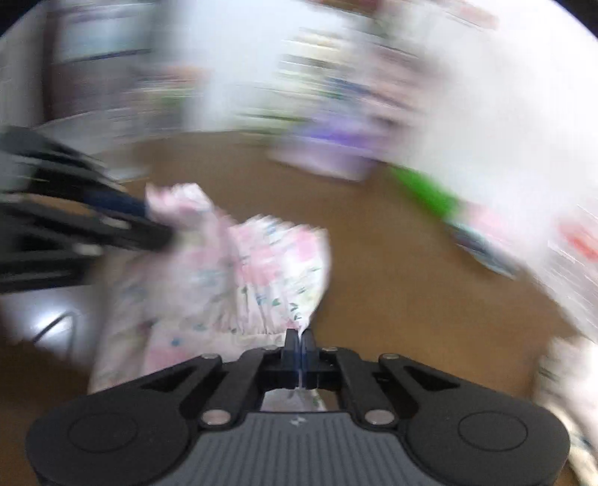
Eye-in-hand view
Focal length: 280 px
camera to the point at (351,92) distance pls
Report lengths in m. About 0.463 m
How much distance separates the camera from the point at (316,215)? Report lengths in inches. About 12.6 in
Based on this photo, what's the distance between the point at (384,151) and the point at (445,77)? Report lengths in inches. About 8.8 in
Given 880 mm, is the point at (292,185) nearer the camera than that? Yes
